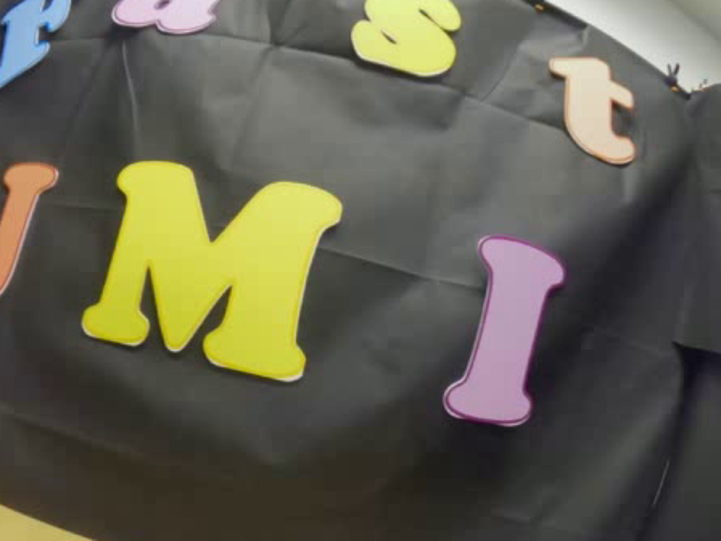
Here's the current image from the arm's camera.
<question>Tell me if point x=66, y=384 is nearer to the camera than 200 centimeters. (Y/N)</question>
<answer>Y</answer>
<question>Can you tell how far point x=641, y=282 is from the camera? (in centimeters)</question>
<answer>Around 89.2 centimeters</answer>
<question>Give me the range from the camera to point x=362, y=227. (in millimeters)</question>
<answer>Around 820 millimeters</answer>
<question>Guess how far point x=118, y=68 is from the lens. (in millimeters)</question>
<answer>Around 817 millimeters</answer>
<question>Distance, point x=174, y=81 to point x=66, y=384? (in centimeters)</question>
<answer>Around 60.7 centimeters</answer>
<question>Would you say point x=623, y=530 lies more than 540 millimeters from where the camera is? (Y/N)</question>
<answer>Y</answer>
